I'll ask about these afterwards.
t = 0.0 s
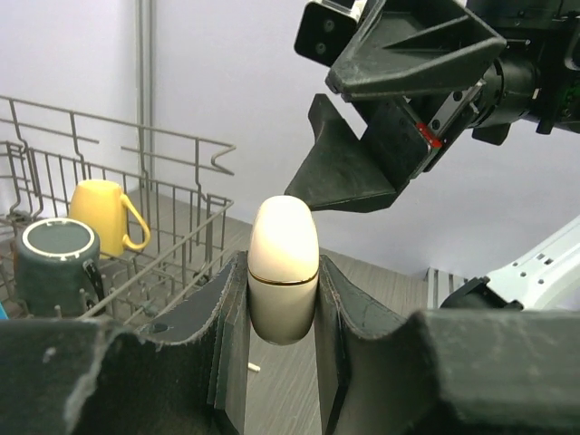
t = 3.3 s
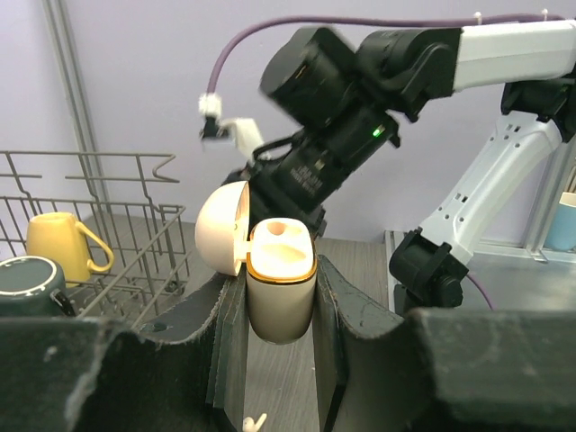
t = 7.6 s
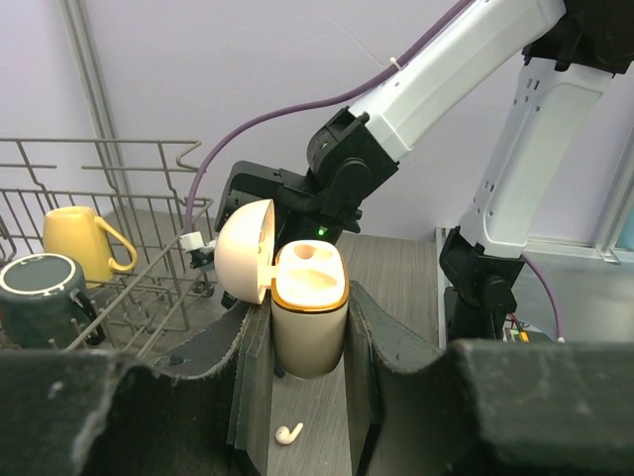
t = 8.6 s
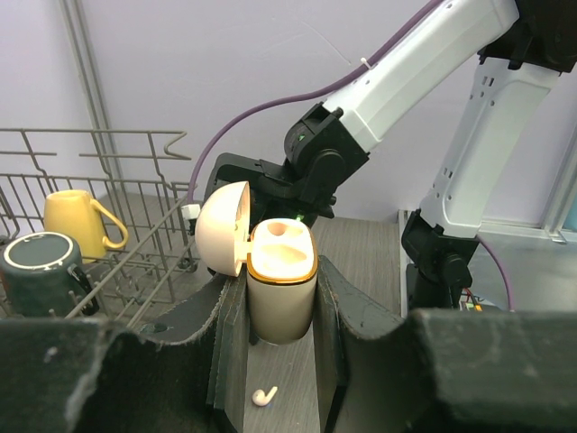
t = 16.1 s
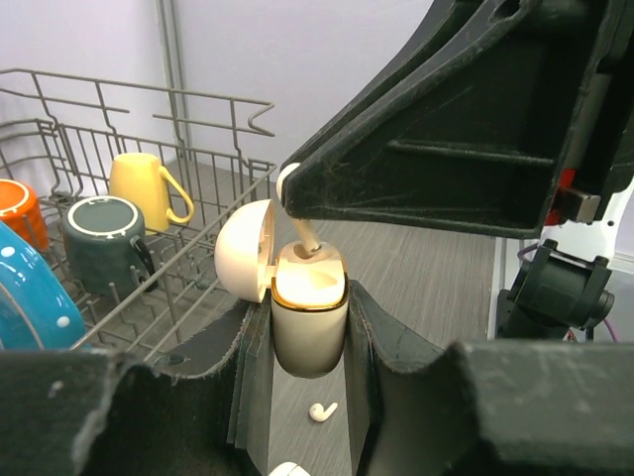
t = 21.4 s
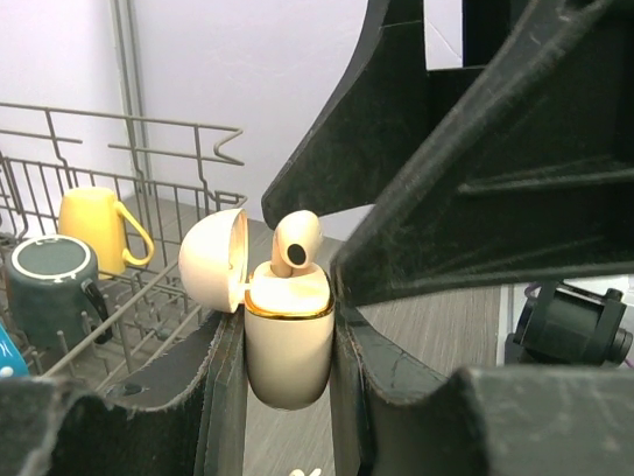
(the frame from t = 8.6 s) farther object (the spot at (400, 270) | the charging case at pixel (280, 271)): The spot at (400, 270).
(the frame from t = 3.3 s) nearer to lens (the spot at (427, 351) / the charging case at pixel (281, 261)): The spot at (427, 351).
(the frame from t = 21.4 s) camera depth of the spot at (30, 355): 453 millimeters.
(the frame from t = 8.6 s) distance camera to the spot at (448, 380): 31 millimeters.
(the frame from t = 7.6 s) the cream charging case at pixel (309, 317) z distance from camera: 103 millimeters.
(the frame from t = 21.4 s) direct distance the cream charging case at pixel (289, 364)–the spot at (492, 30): 138 millimeters.
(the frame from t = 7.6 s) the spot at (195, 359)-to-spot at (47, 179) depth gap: 671 millimeters.
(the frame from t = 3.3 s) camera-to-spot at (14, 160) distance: 695 millimeters.
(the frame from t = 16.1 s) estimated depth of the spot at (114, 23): 700 millimeters.
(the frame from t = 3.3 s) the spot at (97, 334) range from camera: 33 millimeters.
